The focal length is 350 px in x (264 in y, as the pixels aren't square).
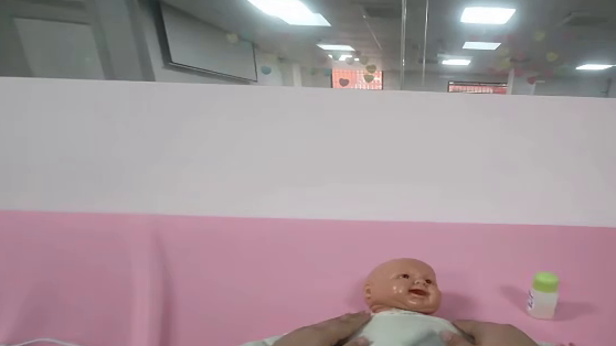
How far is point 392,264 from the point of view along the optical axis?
521 mm

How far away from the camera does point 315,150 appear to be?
1.07 metres

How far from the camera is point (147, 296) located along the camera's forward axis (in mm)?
713

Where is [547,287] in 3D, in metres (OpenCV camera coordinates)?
(0.363, 0.238, 0.449)

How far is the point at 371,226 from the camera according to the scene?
108.1 cm

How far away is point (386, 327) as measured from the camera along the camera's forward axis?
1.400ft

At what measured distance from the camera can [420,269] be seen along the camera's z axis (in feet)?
1.62

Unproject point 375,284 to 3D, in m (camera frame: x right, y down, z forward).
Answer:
(0.094, 0.215, 0.494)

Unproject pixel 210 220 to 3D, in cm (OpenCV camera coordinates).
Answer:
(-25.5, 18.4, 111.6)

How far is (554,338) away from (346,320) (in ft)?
0.99

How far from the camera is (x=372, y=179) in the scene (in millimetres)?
1085

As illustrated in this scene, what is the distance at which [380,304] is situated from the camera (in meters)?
0.47

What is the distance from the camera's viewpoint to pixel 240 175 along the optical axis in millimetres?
1126
